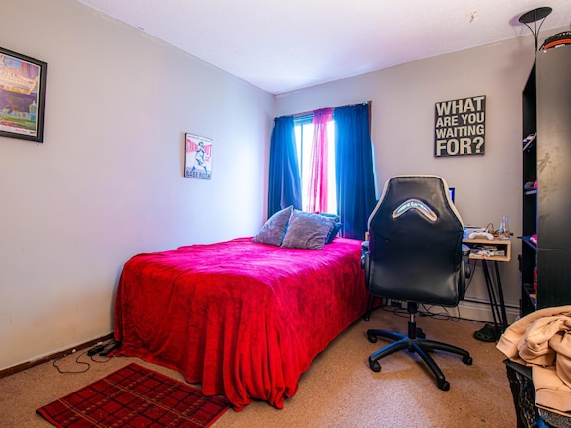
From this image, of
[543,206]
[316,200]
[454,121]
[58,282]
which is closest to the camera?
[543,206]

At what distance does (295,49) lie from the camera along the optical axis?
3.00m

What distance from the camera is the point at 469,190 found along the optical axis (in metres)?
2.96

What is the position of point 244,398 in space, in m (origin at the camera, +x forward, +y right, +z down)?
(1.62, -0.21, 0.96)

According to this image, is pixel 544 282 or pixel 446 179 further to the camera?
pixel 446 179

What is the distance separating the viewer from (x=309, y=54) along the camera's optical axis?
122 inches

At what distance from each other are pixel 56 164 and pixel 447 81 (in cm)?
341

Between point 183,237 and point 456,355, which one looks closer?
point 456,355

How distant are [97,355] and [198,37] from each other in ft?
8.77

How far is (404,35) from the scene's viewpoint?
107 inches

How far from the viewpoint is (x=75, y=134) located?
2258 millimetres

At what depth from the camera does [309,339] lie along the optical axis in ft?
6.45

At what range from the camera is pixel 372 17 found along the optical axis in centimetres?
245

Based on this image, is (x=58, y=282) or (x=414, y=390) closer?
(x=414, y=390)

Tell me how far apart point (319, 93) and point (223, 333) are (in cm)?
312

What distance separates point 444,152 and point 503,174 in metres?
0.54

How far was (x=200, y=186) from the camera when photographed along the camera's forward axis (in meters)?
3.23

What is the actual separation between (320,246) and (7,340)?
2271 millimetres

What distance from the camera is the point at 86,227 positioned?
7.59 feet

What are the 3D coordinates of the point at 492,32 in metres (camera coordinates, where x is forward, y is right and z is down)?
(2.64, 1.76, -1.54)

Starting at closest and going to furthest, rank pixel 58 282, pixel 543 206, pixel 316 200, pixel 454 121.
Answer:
pixel 543 206 → pixel 58 282 → pixel 454 121 → pixel 316 200

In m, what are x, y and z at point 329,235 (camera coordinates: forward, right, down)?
(3.06, 0.43, 0.21)

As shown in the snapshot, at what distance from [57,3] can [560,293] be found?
358 cm
